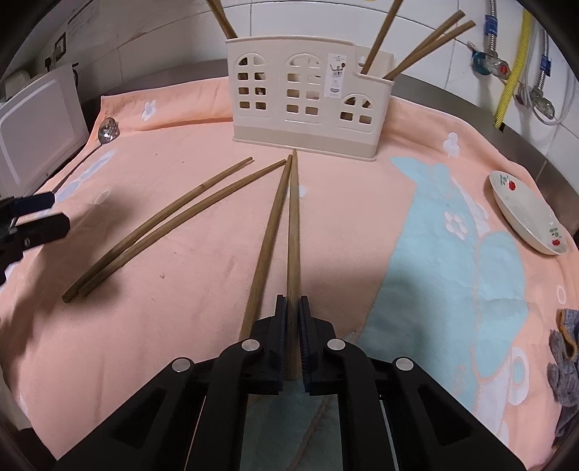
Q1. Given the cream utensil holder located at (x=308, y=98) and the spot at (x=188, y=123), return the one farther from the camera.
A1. The spot at (x=188, y=123).

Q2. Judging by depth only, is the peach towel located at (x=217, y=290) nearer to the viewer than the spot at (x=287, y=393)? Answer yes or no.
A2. No.

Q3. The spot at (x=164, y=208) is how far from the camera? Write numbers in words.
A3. Seven inches.

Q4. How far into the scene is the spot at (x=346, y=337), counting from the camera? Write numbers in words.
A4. Five inches.

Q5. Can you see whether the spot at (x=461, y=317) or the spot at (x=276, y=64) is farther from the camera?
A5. The spot at (x=276, y=64).

